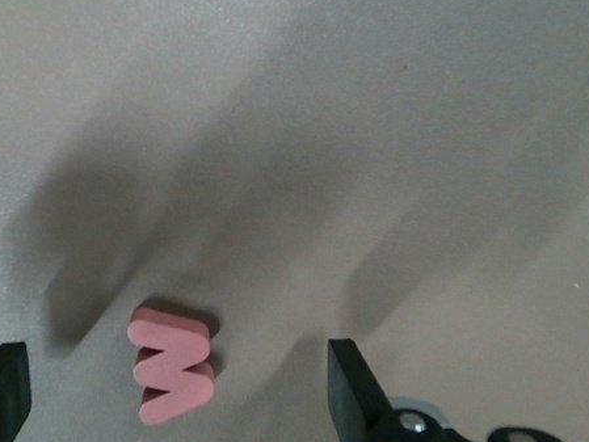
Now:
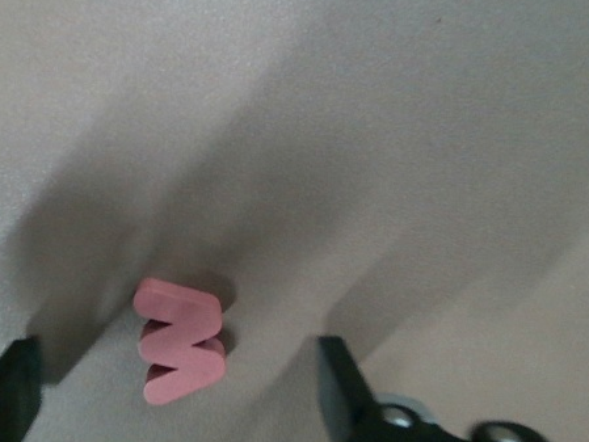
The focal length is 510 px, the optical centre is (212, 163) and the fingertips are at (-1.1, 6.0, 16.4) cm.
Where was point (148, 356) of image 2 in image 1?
[142, 380]
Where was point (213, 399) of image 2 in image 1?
[204, 417]
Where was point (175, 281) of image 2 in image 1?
[165, 308]
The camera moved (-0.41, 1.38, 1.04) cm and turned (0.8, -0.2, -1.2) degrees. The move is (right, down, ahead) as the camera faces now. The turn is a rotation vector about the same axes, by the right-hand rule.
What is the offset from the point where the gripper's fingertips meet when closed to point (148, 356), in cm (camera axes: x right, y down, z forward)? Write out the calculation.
Same point in image 1: (142, 380)
Lens distortion: small
Without the rotation = (142, 380) rotated by (-0.8, 0.2, 1.2) degrees = (139, 387)
Shift in y = 387 - 356 = 31 px
Pixels from centre = 387 - 163 = 224 px
Depth = (focal length * move down - pixels from centre * move ahead) / shift = (510 * 1.38 - 224 * 1.04) / 31 = (703.8 - 232.96) / 31 = 470.84 / 31 = 15.2 cm
Right of the camera = (x - centre x) * depth / focal length = (148 - 212) * 15.2 / 510 = -1.9 cm
Down from the camera = (y - centre y) * depth / focal length = (356 - 163) * 15.2 / 510 = 5.8 cm
Offset = (right, down, depth) - fingertips = (-1.9, 5.8, 15.2) - (-1.1, 6.0, 16.4) = (-0.8, -0.2, -1.2) cm
Would closing now pinch that exact spot? yes
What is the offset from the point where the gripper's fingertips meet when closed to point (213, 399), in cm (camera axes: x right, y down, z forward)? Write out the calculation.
Same point in image 1: (204, 417)
Lens distortion: small
Without the rotation = (204, 417) rotated by (-0.8, 0.2, 1.2) degrees = (200, 426)
Shift in y = 426 - 399 = 27 px
Pixels from centre = 426 - 163 = 263 px
Depth = (focal length * move down - pixels from centre * move ahead) / shift = (510 * 1.38 - 263 * 1.04) / 27 = (703.8 - 273.52) / 27 = 430.28 / 27 = 15.9 cm
Right of the camera = (x - centre x) * depth / focal length = (213 - 212) * 15.9 / 510 = 0.0 cm
Down from the camera = (y - centre y) * depth / focal length = (399 - 163) * 15.9 / 510 = 7.4 cm
Offset = (right, down, depth) - fingertips = (0.0, 7.4, 15.9) - (-1.1, 6.0, 16.4) = (1.1, 1.4, -0.5) cm
Would closing now pinch that exact spot? maybe
